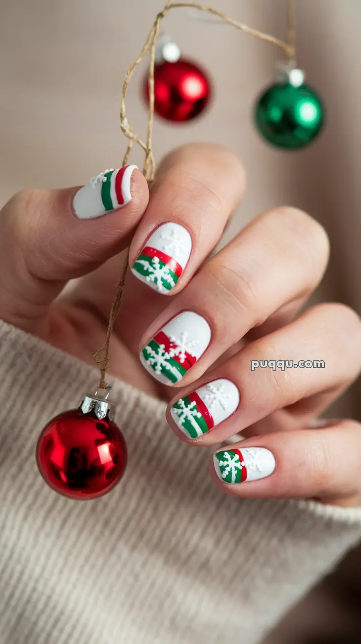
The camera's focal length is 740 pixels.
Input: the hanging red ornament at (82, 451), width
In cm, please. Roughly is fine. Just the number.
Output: 2
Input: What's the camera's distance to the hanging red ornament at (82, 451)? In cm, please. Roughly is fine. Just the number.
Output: 17
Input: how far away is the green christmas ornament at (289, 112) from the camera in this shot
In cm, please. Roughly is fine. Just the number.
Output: 25
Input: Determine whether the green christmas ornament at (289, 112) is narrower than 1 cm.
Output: no
